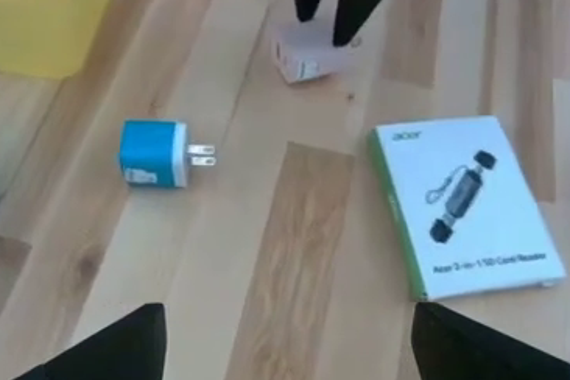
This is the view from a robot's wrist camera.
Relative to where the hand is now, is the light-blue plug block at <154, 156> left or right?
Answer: left
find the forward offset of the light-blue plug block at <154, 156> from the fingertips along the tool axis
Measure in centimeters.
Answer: approximately 19.7 centimeters
